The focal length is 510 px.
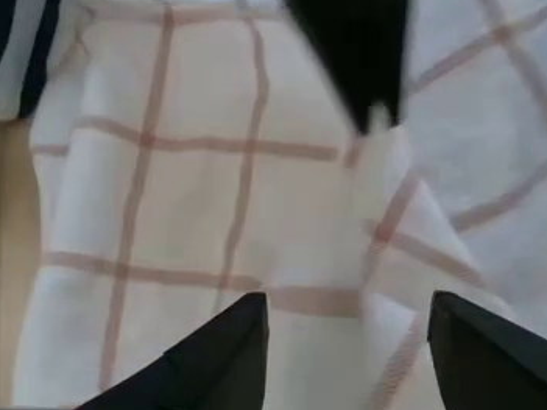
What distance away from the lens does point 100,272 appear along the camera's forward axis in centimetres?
25.4

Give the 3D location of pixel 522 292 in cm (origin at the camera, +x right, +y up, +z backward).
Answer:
(8.9, -3.1, -17.5)

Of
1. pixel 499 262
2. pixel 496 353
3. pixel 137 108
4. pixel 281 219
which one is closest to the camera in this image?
pixel 496 353

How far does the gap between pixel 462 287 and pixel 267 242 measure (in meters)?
0.084

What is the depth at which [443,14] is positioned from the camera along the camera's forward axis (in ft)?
0.737

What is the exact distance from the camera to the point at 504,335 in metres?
0.079

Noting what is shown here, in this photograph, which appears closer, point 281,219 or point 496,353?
point 496,353

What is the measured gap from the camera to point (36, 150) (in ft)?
0.988

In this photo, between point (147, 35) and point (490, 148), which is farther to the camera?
point (147, 35)

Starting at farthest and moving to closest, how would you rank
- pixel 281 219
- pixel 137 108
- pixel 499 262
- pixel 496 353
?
pixel 137 108 > pixel 281 219 > pixel 499 262 > pixel 496 353

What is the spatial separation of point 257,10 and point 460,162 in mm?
136

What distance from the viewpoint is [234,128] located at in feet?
0.819

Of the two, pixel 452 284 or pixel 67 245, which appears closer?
pixel 452 284

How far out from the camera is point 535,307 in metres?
0.172

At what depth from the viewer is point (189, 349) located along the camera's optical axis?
0.075 meters

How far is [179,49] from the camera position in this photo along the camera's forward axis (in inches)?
11.02

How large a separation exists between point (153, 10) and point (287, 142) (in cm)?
12.0

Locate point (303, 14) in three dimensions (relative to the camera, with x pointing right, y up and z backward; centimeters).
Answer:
(0.6, 3.9, -10.6)

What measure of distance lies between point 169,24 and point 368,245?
6.84 inches

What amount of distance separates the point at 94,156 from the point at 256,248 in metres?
0.111

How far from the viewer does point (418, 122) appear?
0.213 m

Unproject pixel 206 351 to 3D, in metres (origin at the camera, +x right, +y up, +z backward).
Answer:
(-0.010, -0.022, -0.074)

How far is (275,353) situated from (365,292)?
0.148 feet
